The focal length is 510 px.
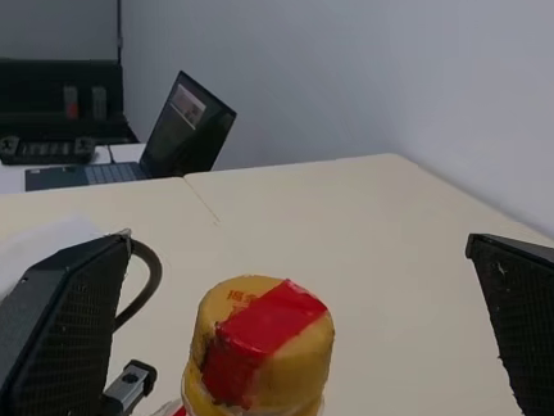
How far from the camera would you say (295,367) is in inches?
3.58

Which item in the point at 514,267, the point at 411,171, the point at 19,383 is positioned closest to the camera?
the point at 19,383

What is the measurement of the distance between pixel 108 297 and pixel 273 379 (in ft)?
0.108

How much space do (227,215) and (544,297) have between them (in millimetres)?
540

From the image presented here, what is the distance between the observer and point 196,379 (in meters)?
0.099

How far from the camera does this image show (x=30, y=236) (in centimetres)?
12.4

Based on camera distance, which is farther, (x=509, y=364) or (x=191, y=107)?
(x=191, y=107)

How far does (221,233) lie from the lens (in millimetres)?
571

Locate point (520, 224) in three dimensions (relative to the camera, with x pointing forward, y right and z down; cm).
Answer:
(69.1, 32.4, 2.2)

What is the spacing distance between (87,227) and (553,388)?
0.113 metres

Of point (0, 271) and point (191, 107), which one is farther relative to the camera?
point (191, 107)

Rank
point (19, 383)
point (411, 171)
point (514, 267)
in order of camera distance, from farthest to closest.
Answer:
point (411, 171)
point (514, 267)
point (19, 383)

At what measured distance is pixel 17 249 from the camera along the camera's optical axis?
120mm

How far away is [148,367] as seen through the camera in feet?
0.657

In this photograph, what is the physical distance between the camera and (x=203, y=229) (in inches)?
22.64

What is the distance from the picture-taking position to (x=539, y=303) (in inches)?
3.25

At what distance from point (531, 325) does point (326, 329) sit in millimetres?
35

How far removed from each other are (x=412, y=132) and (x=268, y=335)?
79.0 centimetres

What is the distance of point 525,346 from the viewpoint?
0.284 ft

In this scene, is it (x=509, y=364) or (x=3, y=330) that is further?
(x=509, y=364)

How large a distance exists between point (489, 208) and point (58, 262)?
72.8 cm

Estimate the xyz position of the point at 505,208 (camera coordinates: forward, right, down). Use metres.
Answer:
(0.718, 0.318, 0.001)

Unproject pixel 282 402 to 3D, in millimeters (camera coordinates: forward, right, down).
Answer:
(93, 1, 36)
